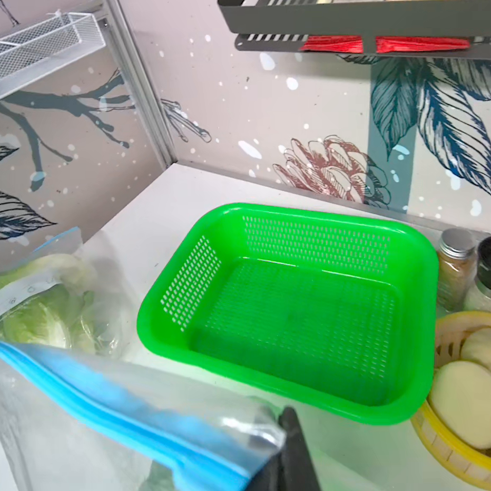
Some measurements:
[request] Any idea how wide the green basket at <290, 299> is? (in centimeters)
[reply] 25.9 centimeters
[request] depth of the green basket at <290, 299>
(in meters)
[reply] 0.576 meters
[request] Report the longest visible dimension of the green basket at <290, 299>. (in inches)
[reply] 14.8 inches
